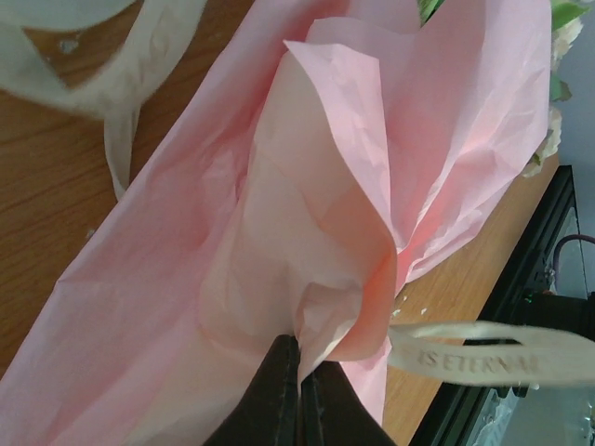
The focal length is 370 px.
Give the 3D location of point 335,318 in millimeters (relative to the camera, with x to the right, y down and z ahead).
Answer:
(8, 19, 73)

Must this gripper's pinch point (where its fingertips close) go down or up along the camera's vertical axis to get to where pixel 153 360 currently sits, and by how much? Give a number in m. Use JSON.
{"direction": "down", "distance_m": 0.024}

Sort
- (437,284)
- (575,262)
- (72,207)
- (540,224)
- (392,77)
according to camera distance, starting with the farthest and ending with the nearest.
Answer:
(575,262)
(540,224)
(437,284)
(72,207)
(392,77)

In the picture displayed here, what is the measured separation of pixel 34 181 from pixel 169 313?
7.4 cm

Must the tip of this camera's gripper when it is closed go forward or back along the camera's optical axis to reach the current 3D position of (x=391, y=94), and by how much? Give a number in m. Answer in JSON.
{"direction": "forward", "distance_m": 0.018}

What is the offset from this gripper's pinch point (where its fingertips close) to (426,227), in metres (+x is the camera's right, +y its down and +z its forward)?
(0.044, -0.034, 0.030)

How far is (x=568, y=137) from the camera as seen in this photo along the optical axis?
0.575 m

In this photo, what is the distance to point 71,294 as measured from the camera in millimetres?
138

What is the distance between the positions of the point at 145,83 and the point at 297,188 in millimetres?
109

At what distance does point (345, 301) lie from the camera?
0.242 ft

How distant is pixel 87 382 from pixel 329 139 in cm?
13.5

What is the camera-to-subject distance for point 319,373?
0.230 feet

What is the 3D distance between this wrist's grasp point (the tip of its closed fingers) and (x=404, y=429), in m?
0.250

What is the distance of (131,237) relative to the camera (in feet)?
0.497

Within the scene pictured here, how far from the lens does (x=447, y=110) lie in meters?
0.104

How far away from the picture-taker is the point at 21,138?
0.416 ft

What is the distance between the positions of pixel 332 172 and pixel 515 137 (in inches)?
3.10

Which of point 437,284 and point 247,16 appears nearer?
point 247,16

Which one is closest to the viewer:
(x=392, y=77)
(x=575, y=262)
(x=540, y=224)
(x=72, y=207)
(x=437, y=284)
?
(x=392, y=77)

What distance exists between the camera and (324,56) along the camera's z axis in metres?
0.091

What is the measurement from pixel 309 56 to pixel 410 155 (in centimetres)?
4.3

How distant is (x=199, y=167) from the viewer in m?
0.169

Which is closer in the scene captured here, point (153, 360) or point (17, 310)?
point (17, 310)

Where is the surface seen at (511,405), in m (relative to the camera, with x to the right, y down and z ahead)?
(0.262, 0.219, 0.433)

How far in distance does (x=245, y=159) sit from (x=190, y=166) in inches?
1.11

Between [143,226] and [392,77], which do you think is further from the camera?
[143,226]

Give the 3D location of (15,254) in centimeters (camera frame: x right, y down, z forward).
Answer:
(-9.8, 1.1, 12.6)
